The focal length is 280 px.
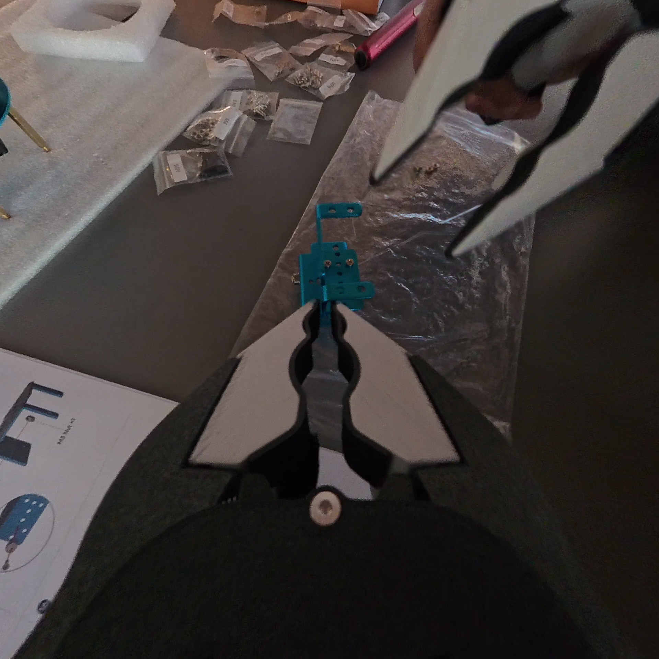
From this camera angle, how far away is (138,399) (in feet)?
0.544

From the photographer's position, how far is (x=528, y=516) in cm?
5.4

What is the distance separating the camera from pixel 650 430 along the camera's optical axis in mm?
169

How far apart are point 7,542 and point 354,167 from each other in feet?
1.057

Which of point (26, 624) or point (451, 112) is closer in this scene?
point (26, 624)

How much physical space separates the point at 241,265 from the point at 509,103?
19.4cm

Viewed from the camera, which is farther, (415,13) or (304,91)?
(415,13)

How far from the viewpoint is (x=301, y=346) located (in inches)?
3.93

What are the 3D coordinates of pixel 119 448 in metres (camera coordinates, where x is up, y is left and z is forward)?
(-0.067, 0.118, 0.156)

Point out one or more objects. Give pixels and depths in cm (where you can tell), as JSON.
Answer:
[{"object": "blue metal bracket assembly", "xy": [333, 273], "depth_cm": 17.1}, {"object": "clear plastic sheet", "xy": [410, 249]}, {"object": "instruction sheet", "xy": [53, 463], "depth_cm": 15.2}]

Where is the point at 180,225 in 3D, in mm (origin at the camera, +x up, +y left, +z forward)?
(80, 114, 212)

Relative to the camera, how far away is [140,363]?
174 mm

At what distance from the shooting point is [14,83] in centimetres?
25.7

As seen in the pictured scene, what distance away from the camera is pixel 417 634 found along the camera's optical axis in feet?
0.126

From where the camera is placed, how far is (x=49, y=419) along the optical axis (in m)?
0.160

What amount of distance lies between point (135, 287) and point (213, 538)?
196mm

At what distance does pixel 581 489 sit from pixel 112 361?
28.8cm

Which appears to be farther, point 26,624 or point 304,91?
point 304,91
